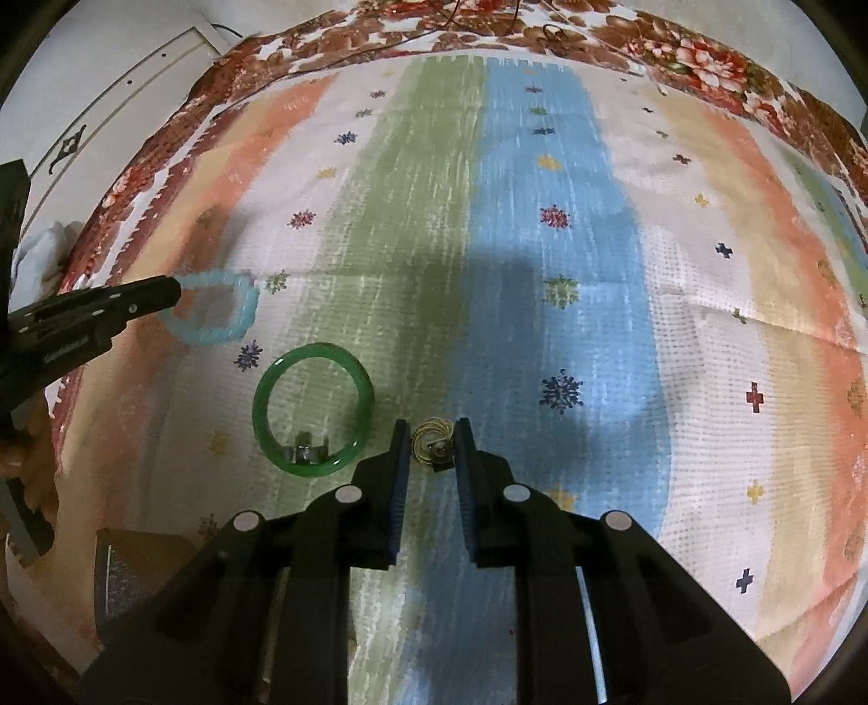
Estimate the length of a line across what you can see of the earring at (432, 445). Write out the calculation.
Real size ≈ 2.0 cm
Opposite edges: (432, 417), (432, 469)
Size in the image = 469 - 417 = 52 px
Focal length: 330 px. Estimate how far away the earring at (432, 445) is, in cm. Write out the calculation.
Depth = focal length × real size / size in the image = 330 × 2.0 / 52 = 12.7 cm
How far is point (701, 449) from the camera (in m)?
0.132
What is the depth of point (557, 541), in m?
0.061
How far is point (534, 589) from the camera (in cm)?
4.8
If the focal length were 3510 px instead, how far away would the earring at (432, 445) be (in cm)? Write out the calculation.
Depth = focal length × real size / size in the image = 3510 × 2.0 / 52 = 135.0 cm
